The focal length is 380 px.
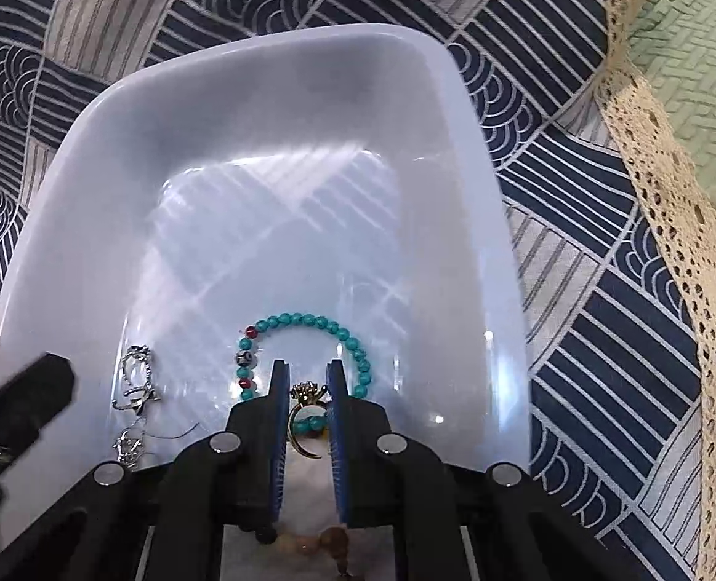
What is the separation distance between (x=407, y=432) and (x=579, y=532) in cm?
10.3

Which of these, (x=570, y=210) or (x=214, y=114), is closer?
(x=570, y=210)

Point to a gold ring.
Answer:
(306, 418)

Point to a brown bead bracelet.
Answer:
[306, 544]

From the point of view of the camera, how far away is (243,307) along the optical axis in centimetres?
18.3

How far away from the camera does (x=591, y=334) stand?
0.463ft

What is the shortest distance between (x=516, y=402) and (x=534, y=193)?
0.125 m

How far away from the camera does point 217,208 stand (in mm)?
208

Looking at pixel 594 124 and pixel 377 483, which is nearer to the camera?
pixel 377 483

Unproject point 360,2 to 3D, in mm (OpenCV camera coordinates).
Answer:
(7, -149, 156)

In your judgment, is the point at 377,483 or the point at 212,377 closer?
the point at 377,483

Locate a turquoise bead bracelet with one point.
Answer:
[306,323]

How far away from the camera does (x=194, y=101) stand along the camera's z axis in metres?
0.186

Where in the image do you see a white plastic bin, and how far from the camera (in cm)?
(282, 74), 17.8 cm

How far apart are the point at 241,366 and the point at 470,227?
11.9 cm

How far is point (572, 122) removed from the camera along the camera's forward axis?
181 mm

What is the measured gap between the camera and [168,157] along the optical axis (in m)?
0.212

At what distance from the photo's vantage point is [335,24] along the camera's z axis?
16.3cm

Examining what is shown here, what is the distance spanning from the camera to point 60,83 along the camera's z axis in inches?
6.48

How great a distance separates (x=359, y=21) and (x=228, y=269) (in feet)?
0.501

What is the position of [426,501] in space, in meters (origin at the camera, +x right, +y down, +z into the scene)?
(0.014, 0.041, 0.065)
